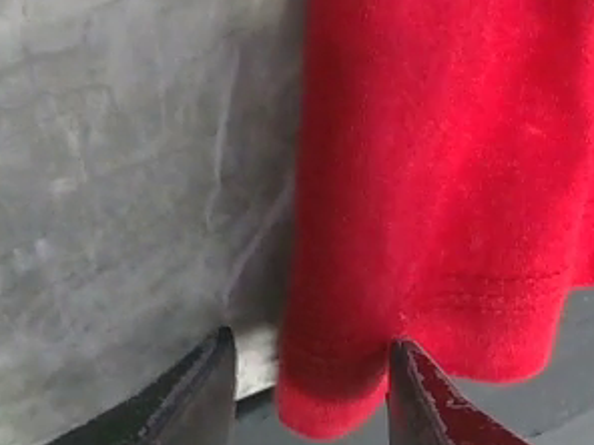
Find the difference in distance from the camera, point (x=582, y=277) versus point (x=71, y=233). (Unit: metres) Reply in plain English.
Measured from the camera, point (x=582, y=277) sits behind point (x=71, y=233) by 0.068 m.
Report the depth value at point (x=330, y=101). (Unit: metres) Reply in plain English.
From the lens, point (x=330, y=101) is about 0.118 m away.
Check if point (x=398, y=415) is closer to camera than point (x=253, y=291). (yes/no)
Yes.
